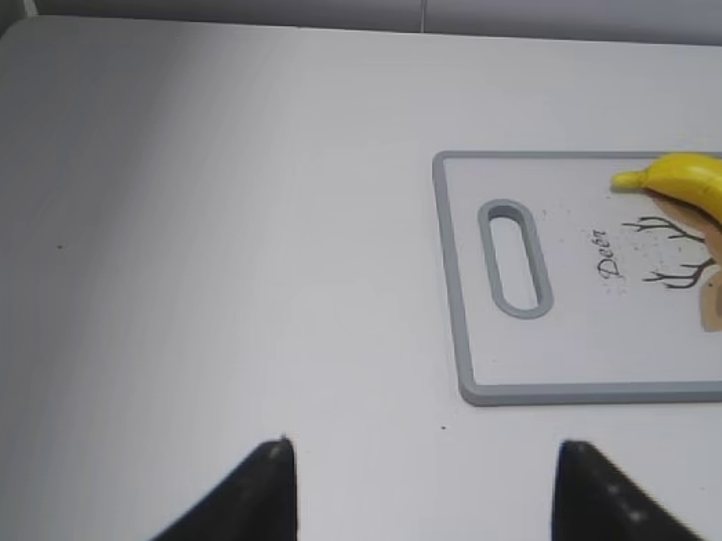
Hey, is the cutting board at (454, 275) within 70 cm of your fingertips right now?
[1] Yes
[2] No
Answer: [1]
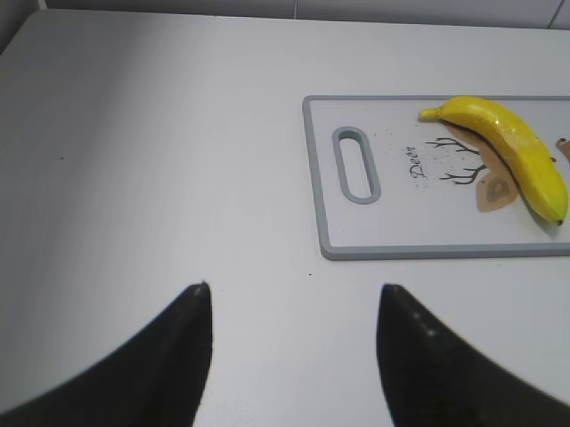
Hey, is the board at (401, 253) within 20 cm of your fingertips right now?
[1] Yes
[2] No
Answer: [2]
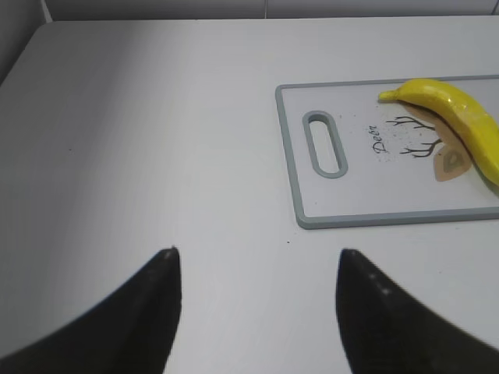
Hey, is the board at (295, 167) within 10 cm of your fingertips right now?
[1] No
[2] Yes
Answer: [1]
